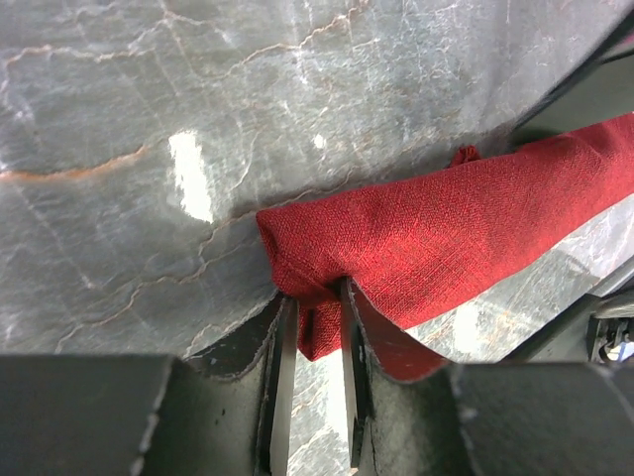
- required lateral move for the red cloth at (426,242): right
